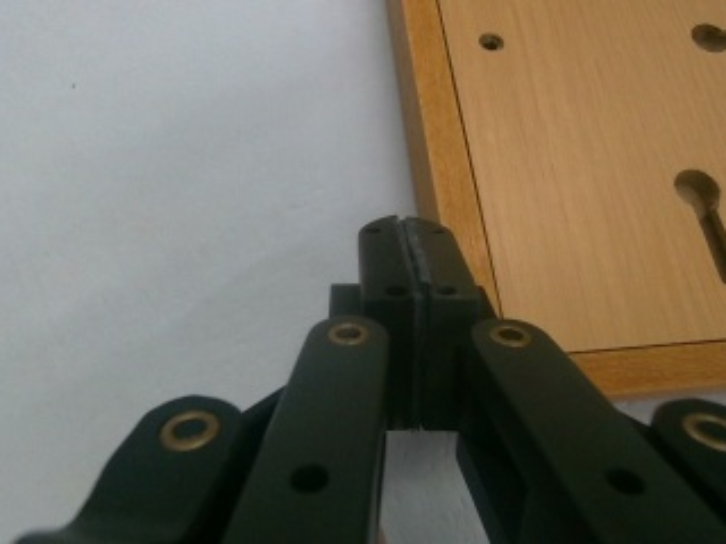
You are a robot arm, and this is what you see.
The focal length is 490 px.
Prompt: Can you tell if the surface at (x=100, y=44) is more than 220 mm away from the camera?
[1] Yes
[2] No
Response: [2] No

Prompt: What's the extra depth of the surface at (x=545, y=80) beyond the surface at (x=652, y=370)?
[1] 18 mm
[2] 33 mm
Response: [2] 33 mm

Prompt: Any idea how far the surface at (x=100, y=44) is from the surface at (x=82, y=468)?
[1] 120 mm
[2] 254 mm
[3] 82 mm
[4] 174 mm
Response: [1] 120 mm

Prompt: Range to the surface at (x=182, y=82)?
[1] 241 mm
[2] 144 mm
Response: [2] 144 mm

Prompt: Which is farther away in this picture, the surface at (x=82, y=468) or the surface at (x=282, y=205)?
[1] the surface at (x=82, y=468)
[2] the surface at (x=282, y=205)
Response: [2] the surface at (x=282, y=205)

